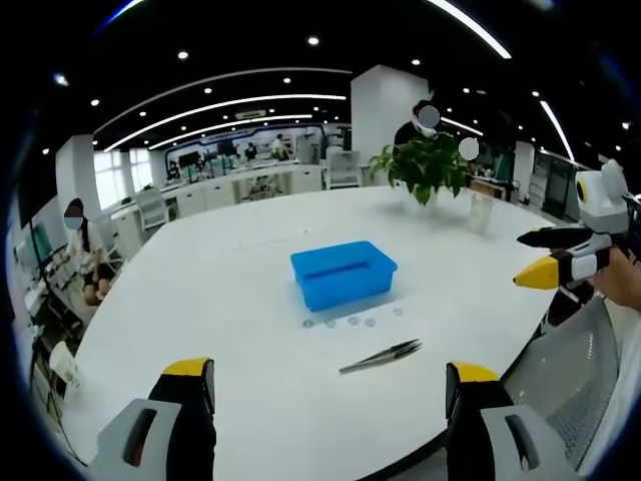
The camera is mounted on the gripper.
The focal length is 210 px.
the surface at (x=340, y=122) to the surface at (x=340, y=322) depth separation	454.6 centimeters
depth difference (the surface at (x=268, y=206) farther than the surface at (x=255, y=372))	67.1 centimeters
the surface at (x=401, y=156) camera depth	65.4 centimeters
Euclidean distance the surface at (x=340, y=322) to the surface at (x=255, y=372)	14.7 centimeters
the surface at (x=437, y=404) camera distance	18.4 centimeters
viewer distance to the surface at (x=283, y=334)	29.5 centimeters
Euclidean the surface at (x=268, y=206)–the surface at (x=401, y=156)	60.0 centimeters
